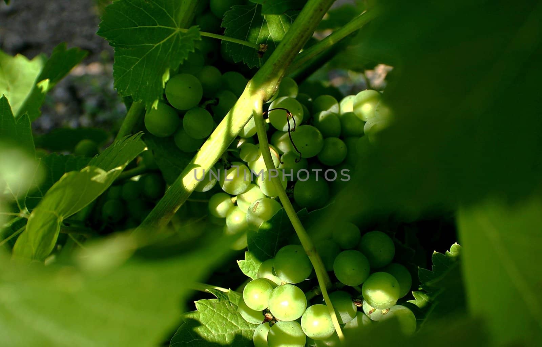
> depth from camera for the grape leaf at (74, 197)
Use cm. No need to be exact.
21cm
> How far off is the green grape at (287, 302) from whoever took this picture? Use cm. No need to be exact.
23cm
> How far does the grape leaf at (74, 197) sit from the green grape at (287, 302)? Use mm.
85mm
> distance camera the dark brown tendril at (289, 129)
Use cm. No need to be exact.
26cm
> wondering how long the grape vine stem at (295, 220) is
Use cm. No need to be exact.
9cm
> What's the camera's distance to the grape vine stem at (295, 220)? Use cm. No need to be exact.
23cm
